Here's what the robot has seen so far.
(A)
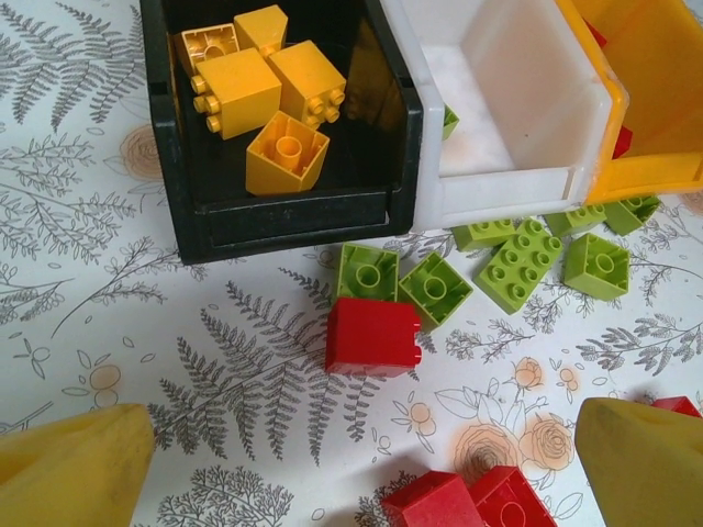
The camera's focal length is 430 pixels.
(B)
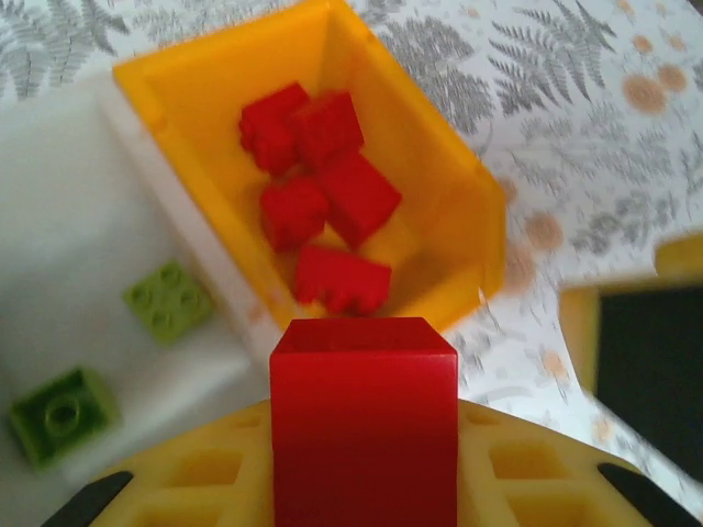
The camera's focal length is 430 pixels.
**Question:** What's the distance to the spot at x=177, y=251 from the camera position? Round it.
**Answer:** Around 24 cm

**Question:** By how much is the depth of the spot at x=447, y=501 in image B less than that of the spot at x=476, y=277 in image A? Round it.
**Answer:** 19 cm

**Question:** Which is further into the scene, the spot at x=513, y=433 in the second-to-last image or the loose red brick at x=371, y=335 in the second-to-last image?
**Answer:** The spot at x=513, y=433 in the second-to-last image

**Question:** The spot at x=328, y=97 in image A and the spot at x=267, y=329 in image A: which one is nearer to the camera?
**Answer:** The spot at x=267, y=329 in image A

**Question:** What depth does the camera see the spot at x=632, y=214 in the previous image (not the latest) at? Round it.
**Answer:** Around 29 cm

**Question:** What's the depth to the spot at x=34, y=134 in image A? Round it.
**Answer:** Around 24 cm

